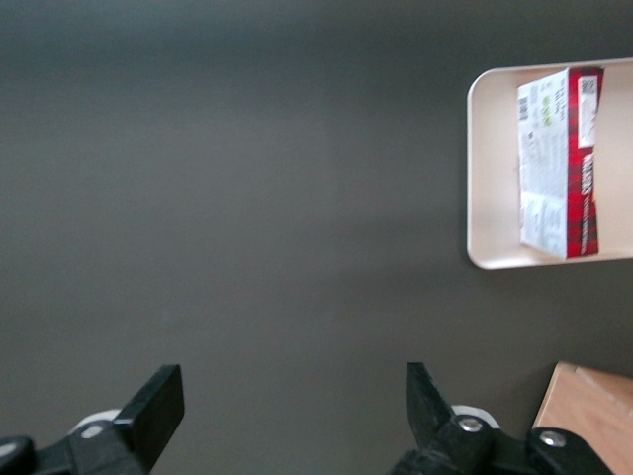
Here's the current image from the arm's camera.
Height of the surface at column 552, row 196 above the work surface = 6.8 cm
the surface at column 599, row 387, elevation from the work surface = 6.1 cm
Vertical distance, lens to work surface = 51.9 cm
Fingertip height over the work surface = 36.7 cm
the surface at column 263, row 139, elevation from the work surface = 0.0 cm
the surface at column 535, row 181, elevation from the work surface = 2.8 cm
